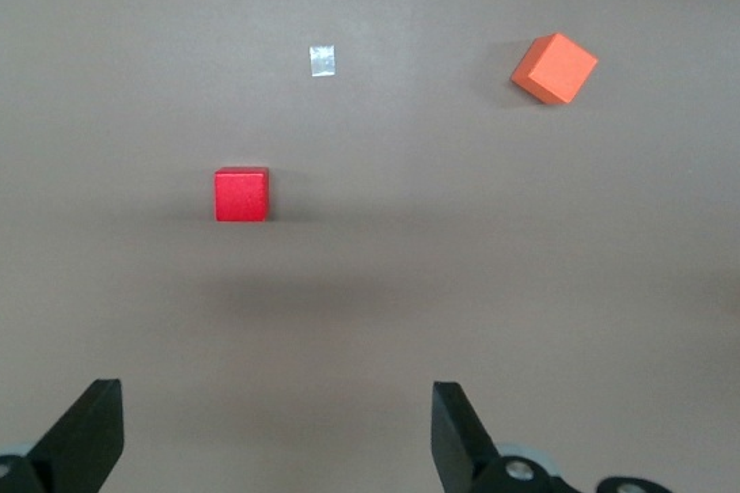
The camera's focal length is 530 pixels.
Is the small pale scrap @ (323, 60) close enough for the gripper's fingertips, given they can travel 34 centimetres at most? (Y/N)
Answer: N
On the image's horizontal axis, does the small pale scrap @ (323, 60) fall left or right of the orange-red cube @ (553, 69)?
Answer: Left
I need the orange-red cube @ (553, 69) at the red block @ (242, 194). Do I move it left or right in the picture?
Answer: Left
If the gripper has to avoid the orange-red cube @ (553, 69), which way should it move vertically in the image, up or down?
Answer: Down
